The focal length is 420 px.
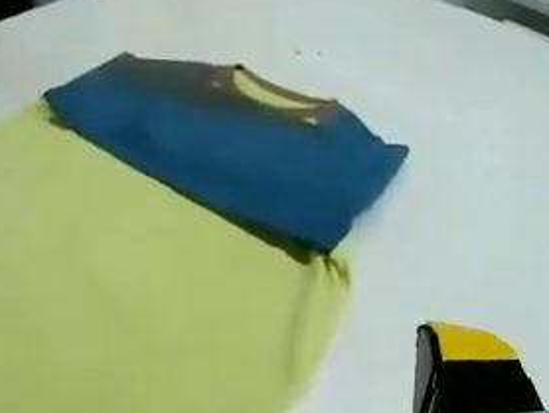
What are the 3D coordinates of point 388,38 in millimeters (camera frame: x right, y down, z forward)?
(199, -263, 636)

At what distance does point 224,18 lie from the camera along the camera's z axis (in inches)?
24.26

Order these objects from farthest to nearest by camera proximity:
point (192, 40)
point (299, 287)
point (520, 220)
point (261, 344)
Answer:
point (192, 40) → point (520, 220) → point (299, 287) → point (261, 344)

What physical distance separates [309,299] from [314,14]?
573 millimetres

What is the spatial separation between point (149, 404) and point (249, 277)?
0.10 metres

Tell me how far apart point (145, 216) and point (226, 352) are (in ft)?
0.40

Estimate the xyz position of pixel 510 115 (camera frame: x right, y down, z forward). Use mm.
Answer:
(325, -102, 492)

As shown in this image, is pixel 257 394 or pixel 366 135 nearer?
pixel 257 394

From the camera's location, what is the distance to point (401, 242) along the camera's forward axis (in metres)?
0.31

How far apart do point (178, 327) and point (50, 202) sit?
5.67 inches

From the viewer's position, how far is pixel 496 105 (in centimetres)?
50.7

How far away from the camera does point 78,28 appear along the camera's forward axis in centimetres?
54.4

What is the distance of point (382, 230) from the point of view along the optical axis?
31.4 cm

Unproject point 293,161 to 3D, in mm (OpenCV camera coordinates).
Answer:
(16, -37, 351)

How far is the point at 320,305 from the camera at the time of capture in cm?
25.6

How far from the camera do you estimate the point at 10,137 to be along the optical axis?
332 millimetres

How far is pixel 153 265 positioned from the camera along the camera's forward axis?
0.861ft

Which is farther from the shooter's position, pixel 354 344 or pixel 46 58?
pixel 46 58

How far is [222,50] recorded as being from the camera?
52.0 centimetres

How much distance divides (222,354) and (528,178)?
0.36m

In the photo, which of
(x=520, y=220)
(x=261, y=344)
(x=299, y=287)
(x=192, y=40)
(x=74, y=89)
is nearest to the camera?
(x=261, y=344)

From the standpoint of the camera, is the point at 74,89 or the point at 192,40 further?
the point at 192,40

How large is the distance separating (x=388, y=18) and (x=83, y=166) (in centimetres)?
63.9
